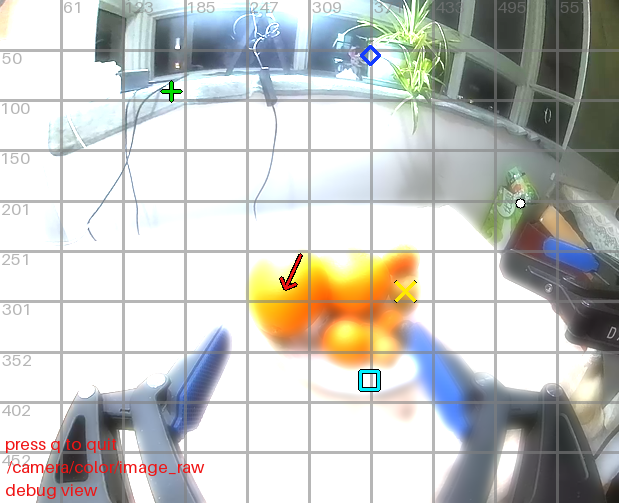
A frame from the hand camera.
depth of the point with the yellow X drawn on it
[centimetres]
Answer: Seen from the camera, the point with the yellow X drawn on it lies at a depth of 23.2cm.
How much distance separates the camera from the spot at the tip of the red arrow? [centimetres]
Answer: Seen from the camera, the spot at the tip of the red arrow lies at a depth of 17.7cm.
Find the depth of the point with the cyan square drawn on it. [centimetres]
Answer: The camera is separated from the point with the cyan square drawn on it by 17.6cm.
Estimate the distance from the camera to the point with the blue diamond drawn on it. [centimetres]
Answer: The depth of the point with the blue diamond drawn on it is 47.5cm.
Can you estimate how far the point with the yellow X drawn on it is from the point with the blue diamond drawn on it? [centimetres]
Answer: Straight-line distance, the point with the blue diamond drawn on it to the point with the yellow X drawn on it: 53.9cm.
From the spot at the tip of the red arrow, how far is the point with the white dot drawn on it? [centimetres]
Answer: Measured point to point, the spot at the tip of the red arrow and the point with the white dot drawn on it are 76.3cm apart.
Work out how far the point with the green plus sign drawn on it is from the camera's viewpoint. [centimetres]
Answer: Relative to the camera, the point with the green plus sign drawn on it sits at a depth of 34.0cm.
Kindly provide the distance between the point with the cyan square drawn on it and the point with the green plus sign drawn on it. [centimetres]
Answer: The segment joining the point with the cyan square drawn on it and the point with the green plus sign drawn on it has a length of 47.5cm.
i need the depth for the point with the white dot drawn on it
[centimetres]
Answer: The point with the white dot drawn on it sits 59.0cm from the camera.
